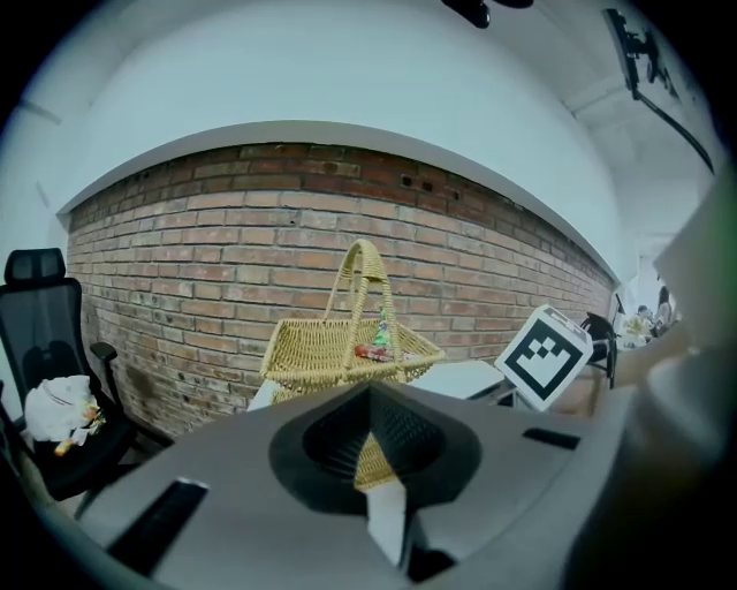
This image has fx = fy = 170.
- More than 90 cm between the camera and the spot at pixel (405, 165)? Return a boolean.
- False
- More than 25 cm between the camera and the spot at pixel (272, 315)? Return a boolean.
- True
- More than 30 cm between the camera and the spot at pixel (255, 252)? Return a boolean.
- True
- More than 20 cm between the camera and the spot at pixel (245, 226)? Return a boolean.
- True
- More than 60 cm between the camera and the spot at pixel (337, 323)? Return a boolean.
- False
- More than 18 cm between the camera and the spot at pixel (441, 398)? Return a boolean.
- False
